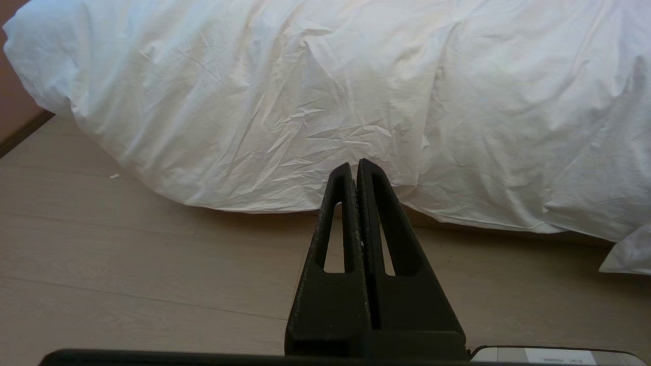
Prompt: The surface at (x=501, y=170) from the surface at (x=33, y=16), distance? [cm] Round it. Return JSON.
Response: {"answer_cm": 98}

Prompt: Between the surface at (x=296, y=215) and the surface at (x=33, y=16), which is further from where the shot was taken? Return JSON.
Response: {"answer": "surface at (x=296, y=215)"}

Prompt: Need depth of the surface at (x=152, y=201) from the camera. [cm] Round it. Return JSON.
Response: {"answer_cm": 109}

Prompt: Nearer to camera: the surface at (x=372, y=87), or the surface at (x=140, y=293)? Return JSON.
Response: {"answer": "surface at (x=372, y=87)"}

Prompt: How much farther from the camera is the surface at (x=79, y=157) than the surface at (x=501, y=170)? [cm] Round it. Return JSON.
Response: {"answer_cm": 65}

